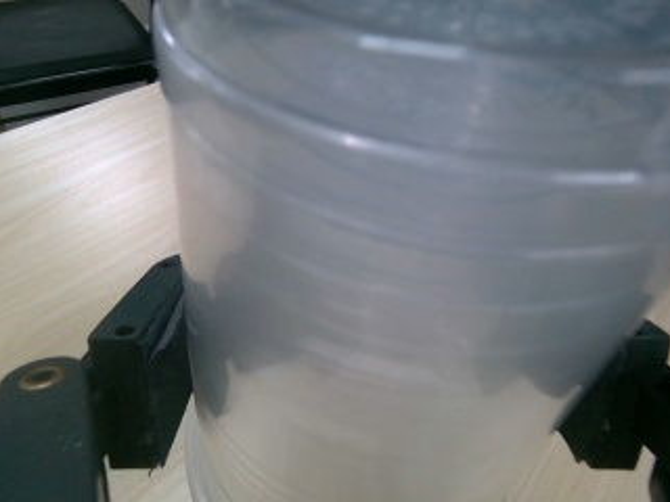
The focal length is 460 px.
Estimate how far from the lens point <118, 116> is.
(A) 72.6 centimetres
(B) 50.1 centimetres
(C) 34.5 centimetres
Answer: C
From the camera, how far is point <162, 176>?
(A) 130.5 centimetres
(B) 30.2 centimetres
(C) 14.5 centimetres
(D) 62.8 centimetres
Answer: B
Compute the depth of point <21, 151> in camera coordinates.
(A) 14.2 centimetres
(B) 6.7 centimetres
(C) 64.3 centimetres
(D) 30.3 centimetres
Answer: D
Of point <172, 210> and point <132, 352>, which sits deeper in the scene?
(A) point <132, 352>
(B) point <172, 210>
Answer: B
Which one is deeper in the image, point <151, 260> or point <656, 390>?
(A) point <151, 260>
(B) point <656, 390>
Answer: A
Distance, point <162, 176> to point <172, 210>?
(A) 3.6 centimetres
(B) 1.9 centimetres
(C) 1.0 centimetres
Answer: A
